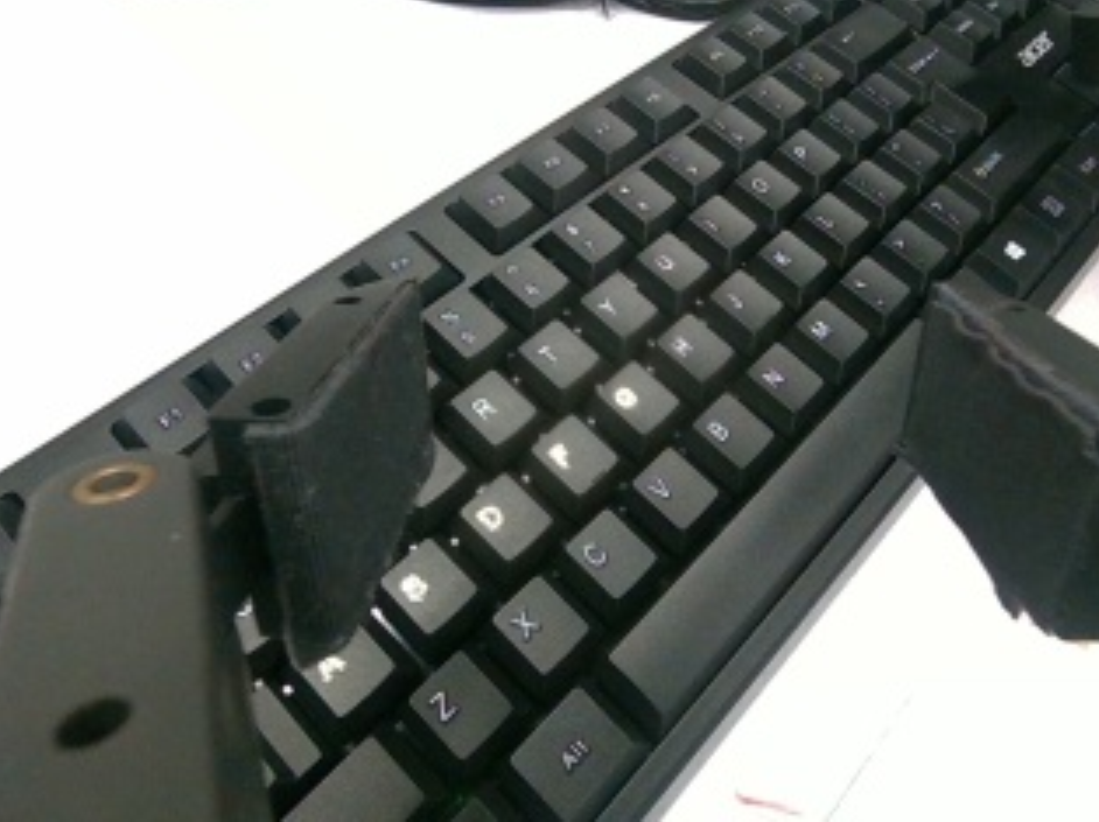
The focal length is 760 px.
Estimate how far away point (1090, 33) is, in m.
0.185
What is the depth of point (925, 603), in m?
0.167
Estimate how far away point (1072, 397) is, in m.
0.080
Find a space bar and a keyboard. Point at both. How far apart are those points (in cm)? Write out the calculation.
Space bar: at (663, 662), depth ≈ 13.8 cm
Keyboard: at (677, 267), depth ≈ 17.9 cm
Gap in the image plane ≈ 7.9 cm
Depth gap = 17.9 − 13.8 = 4.1 cm
Total distance = √(gap in the image plane² + depth gap²) = √(7.9² + 4.1²) = 8.9 cm
